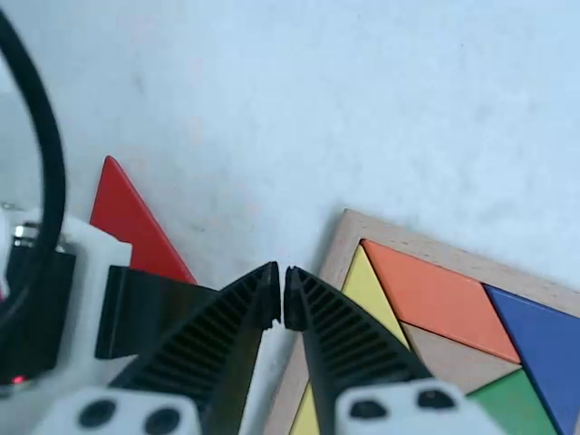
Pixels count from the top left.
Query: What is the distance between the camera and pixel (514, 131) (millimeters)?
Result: About 185 mm.
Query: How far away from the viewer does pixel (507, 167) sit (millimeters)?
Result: About 183 mm.
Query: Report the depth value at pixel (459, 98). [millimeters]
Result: About 187 mm.
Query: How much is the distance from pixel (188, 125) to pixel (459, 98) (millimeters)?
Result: About 125 mm.
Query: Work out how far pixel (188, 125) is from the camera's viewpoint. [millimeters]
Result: About 191 mm.
